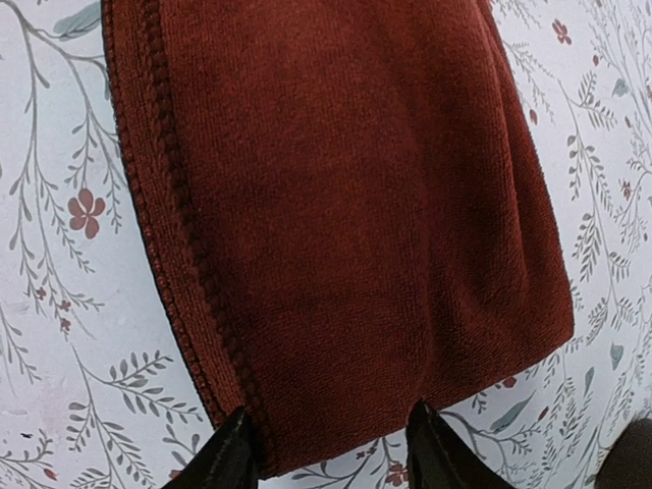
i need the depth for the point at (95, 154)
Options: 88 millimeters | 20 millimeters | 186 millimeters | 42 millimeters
88 millimeters

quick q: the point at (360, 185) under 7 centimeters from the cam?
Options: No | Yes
No

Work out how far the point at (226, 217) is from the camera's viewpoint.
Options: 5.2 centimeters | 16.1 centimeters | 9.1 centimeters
9.1 centimeters

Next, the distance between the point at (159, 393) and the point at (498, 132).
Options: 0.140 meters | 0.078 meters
0.140 meters

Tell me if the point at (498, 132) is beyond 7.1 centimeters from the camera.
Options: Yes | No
Yes

